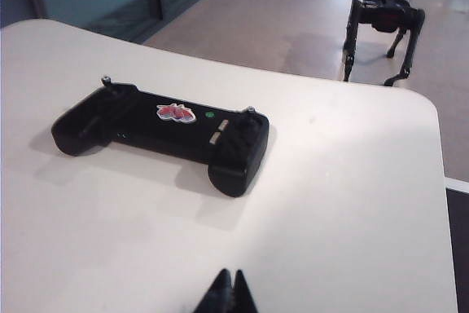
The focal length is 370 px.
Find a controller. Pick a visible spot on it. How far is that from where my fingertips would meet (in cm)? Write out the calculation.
Where the fingertips would meet: at (230, 275), depth ≈ 9.6 cm
Controller: at (164, 130), depth ≈ 40.0 cm
Ahead = object depth − fingertip depth = 40.0 − 9.6 = 30.4 cm
Right of the fingertips ≈ -10.0 cm
Down from the fingertips ≈ -3.7 cm
Distance = √(ahead² + right² + down²) = √(30.4² + (-10.0)² + (-3.7)²) = 32.2 cm
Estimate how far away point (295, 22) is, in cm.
258.4
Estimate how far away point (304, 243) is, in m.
0.33
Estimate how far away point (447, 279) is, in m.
0.30
